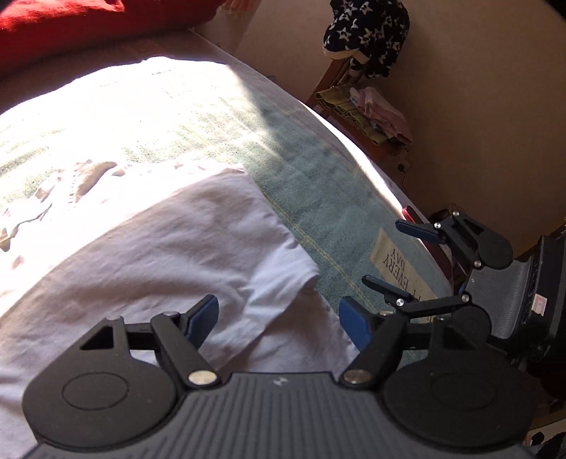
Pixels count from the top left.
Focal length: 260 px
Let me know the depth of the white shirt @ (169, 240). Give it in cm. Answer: Looks like 19.5 cm.
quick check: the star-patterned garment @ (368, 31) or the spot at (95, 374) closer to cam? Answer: Looks like the spot at (95, 374).
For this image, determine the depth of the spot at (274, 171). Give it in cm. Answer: Looks like 32.7 cm.
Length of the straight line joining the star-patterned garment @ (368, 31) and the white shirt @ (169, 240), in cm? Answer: Somewhere around 97.2 cm.
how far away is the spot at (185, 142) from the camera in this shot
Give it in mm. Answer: About 281 mm.
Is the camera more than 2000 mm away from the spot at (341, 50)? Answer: No.
